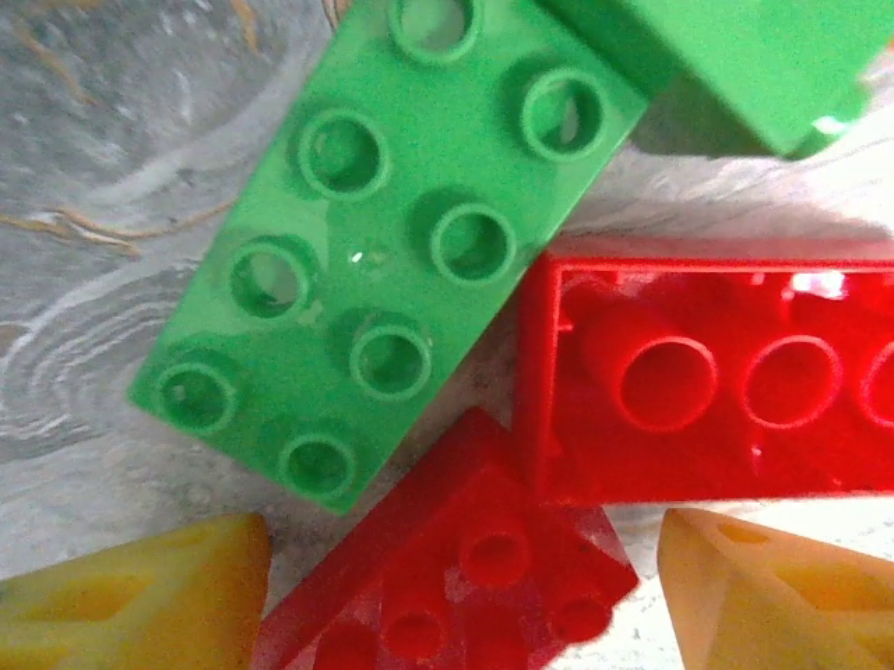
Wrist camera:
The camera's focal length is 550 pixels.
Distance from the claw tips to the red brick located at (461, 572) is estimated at 0.016 m.
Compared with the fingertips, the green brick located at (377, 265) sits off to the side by 0.010 m to the left.
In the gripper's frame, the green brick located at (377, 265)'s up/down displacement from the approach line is 0.052 m up.
